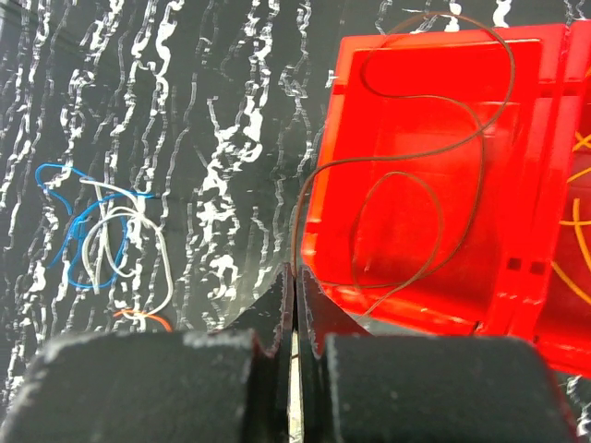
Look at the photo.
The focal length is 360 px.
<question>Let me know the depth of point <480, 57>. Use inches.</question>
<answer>Its depth is about 7.9in.</answer>
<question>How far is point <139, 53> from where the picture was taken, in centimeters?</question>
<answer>I'd estimate 42.8cm.</answer>
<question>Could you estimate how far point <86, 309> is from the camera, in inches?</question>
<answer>About 16.9in from the camera.</answer>
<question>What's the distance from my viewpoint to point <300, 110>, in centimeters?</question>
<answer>Its depth is about 32.8cm.</answer>
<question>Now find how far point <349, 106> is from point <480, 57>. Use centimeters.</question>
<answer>Looks like 7.8cm.</answer>
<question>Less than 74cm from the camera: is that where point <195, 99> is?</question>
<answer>Yes</answer>
